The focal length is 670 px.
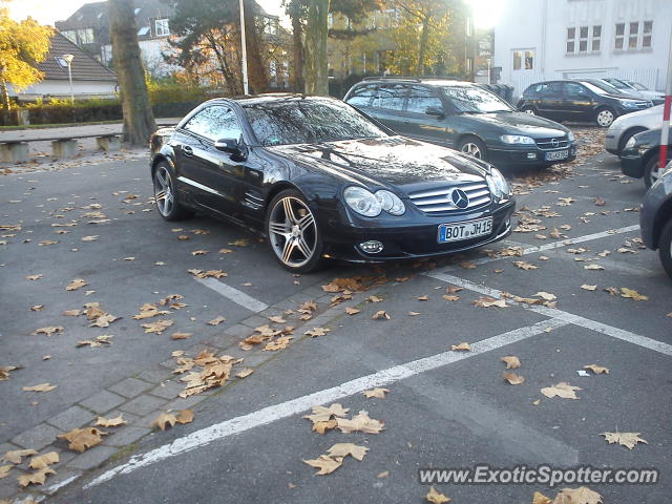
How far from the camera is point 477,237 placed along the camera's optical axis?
6.03 metres

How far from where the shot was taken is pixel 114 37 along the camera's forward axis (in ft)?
62.5

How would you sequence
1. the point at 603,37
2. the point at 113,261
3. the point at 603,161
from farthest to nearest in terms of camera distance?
the point at 603,37 > the point at 603,161 > the point at 113,261

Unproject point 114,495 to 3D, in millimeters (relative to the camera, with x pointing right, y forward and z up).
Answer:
(-988, 2982, -1086)

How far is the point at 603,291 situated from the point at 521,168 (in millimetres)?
6263

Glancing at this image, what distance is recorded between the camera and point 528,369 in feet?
13.3

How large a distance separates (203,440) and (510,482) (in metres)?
1.52

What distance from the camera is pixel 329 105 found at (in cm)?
781

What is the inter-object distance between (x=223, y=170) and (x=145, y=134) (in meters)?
14.1

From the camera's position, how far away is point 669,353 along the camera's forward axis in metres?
4.25

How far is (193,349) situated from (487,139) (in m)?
7.91

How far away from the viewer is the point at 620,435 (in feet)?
10.8

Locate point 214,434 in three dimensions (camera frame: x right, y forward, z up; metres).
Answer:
(-0.63, 3.46, -0.94)

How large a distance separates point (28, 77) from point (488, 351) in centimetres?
4642

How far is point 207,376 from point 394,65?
46.4 meters

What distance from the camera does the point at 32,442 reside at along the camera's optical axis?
137 inches

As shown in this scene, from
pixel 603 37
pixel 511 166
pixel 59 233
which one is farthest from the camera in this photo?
pixel 603 37

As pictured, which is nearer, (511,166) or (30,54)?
(511,166)

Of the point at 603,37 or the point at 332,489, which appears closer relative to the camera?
the point at 332,489

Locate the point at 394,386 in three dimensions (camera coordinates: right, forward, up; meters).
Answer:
(0.34, 3.89, -0.79)

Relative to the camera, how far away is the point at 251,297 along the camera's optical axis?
5723 mm

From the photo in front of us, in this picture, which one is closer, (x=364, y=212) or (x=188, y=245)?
(x=364, y=212)

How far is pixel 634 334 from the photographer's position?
4.57m
